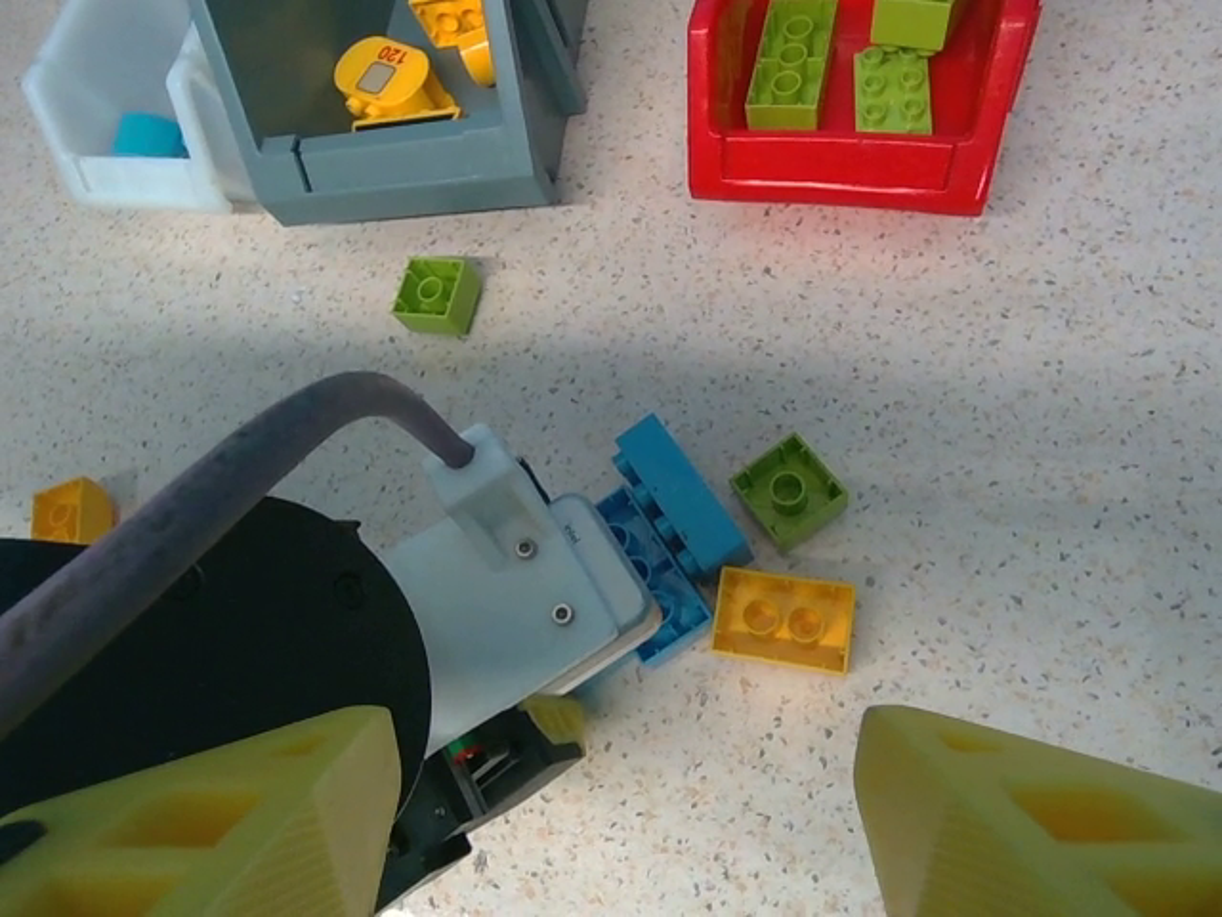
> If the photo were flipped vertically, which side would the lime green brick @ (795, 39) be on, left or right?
Right.
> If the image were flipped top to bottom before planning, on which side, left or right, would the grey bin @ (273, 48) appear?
Left.
